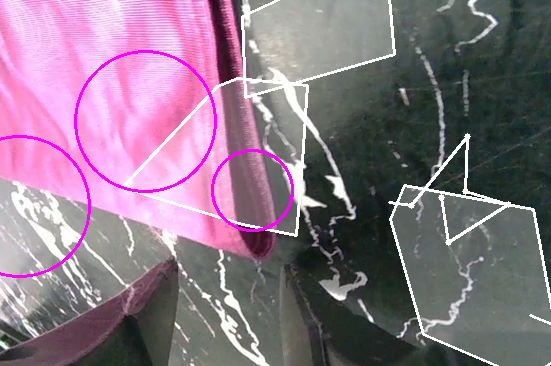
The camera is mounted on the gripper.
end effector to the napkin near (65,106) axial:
2.2 inches
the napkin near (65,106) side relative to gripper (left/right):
left
